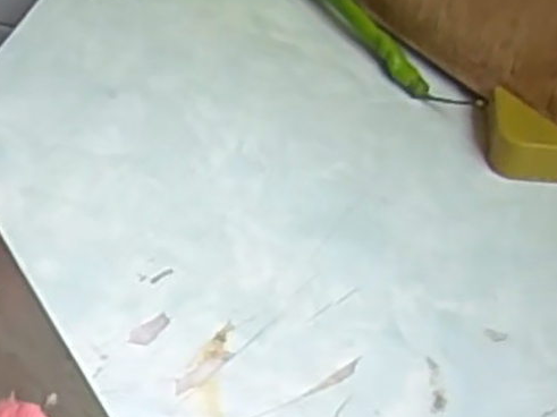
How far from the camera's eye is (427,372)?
41.1 cm

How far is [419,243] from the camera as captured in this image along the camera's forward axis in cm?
45.9

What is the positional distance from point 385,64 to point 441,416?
0.745ft

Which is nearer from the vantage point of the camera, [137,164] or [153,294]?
[153,294]

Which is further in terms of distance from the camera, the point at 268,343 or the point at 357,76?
the point at 357,76

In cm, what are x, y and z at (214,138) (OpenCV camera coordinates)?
(-3.7, -4.1, 49.9)

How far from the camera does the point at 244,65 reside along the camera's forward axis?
546mm

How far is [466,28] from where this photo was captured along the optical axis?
1.640 feet

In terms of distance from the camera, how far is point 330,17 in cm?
56.5

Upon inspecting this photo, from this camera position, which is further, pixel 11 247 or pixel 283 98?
pixel 283 98

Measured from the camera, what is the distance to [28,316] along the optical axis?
0.43 metres

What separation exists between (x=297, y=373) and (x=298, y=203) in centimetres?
10.1

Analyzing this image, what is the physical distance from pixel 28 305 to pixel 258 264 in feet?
0.39

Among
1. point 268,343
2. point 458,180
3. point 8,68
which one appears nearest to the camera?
point 268,343

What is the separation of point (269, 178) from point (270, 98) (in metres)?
0.07

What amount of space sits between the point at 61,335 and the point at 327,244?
0.14m

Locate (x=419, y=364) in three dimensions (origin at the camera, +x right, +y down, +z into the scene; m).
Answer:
(0.066, 0.073, 0.413)

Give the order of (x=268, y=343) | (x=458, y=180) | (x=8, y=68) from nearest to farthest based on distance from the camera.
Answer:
1. (x=268, y=343)
2. (x=458, y=180)
3. (x=8, y=68)

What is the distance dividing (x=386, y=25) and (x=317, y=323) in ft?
0.71

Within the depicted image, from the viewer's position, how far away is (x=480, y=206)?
475 millimetres

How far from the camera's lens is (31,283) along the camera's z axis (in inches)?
17.49

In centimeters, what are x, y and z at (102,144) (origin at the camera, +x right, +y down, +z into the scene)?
(-10.4, -3.8, 50.1)

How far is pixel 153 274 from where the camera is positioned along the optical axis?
0.44 metres
